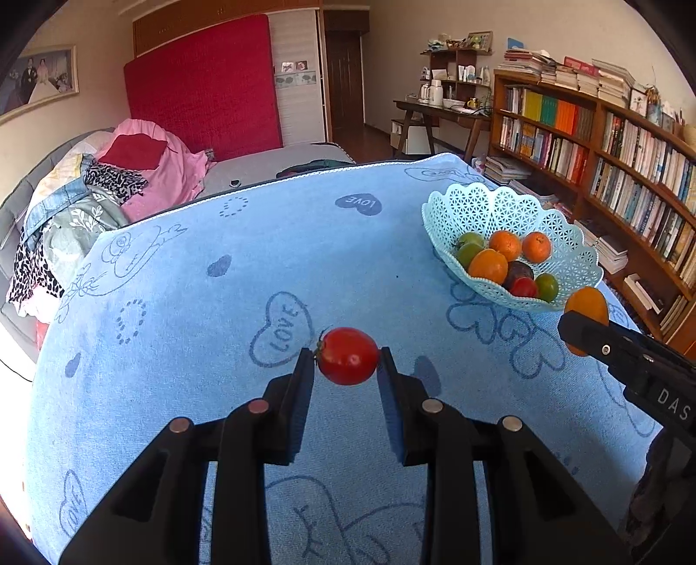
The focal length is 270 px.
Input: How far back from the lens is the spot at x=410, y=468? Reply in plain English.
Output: Its depth is about 0.15m.
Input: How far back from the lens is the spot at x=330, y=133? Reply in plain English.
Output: Its depth is about 3.04m.
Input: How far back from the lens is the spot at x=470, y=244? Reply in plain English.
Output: Its depth is about 0.25m.
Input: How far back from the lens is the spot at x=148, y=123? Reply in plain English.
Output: Its depth is about 1.35m.
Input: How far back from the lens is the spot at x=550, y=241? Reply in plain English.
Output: Its depth is about 0.27m.
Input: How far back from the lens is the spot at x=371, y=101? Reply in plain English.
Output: Its depth is about 3.98m.
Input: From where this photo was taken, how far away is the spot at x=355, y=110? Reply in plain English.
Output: I'd estimate 4.43m.
